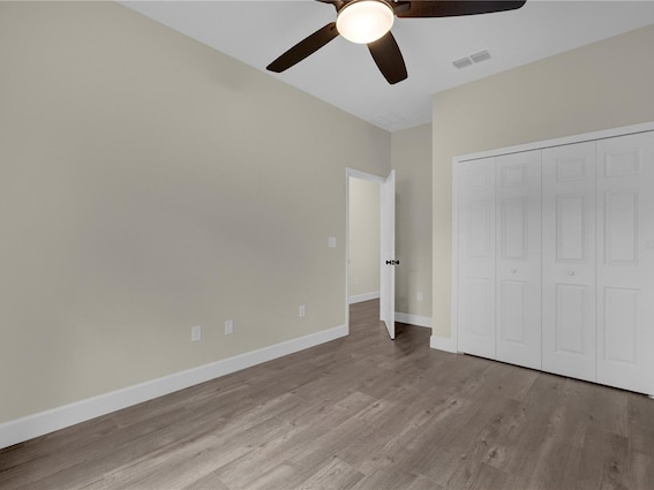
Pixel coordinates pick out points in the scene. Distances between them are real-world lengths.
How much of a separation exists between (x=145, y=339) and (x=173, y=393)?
50 cm

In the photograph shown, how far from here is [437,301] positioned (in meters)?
3.78

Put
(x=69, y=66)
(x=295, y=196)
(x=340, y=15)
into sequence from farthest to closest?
1. (x=295, y=196)
2. (x=69, y=66)
3. (x=340, y=15)

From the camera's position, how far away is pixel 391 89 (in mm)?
3644

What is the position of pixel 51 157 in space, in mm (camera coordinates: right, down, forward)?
(-1747, -555, 2035)

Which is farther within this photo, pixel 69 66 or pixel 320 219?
pixel 320 219

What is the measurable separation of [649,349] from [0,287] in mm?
4476

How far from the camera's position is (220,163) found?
9.65 ft

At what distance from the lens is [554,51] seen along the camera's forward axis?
2.99 m

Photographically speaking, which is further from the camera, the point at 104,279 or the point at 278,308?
the point at 278,308

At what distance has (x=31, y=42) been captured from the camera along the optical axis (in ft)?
6.44

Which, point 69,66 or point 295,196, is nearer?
point 69,66

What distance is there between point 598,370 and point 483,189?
1.85m

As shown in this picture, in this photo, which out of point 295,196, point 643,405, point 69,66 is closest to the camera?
point 69,66

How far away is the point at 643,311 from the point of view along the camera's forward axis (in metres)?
2.65

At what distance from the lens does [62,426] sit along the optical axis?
2052mm

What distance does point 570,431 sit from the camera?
2.13 meters

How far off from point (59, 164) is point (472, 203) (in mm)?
3554

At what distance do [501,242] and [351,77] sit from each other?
7.39 feet

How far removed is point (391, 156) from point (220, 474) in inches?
179

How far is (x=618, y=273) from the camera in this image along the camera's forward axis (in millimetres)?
2746

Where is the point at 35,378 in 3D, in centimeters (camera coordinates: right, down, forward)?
(-178, 82, 196)

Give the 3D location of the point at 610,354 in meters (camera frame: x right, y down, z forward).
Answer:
(2.32, 0.90, 2.78)
